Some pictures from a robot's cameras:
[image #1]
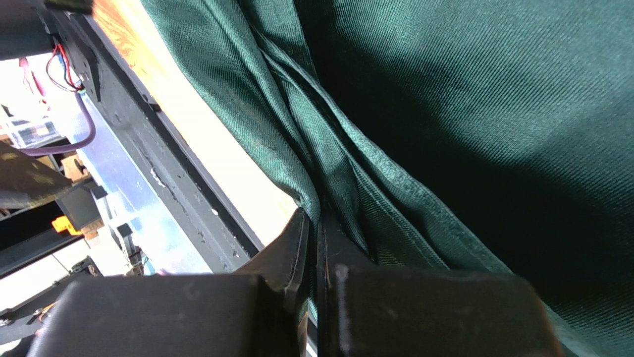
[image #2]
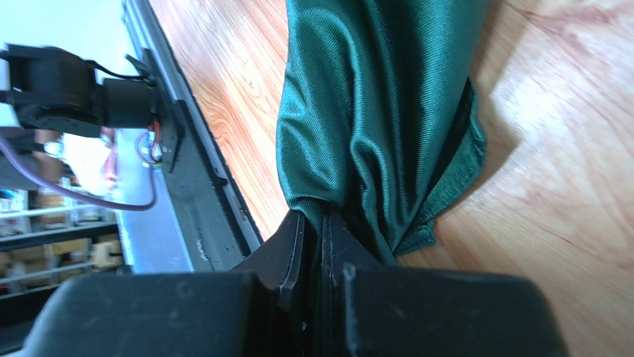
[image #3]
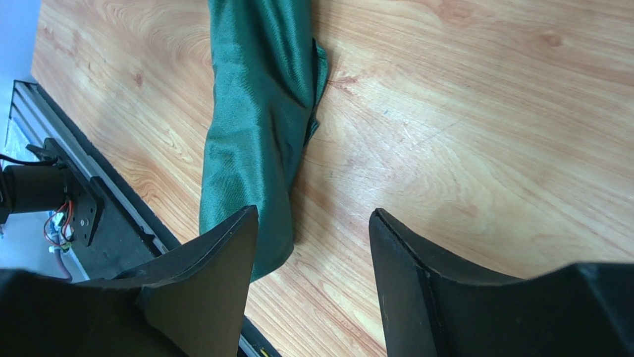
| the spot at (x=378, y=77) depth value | 19.9 cm |
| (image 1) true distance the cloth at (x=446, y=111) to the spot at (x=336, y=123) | 3.9 cm |
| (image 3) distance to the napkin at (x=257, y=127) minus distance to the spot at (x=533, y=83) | 5.3 cm |
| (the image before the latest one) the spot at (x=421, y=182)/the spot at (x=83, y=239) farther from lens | the spot at (x=83, y=239) |
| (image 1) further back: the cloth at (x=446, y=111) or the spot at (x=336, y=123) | the spot at (x=336, y=123) |
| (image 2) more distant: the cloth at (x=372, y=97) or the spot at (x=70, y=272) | the spot at (x=70, y=272) |
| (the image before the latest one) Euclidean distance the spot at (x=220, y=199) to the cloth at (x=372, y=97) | 22.7 cm |
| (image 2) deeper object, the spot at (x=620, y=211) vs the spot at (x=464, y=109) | the spot at (x=464, y=109) |
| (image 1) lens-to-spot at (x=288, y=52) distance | 12.1 cm |
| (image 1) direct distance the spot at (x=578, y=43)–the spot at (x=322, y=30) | 7.6 cm |
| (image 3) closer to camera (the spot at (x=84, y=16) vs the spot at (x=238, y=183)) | the spot at (x=238, y=183) |
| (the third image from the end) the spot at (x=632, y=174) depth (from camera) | 7.4 cm |
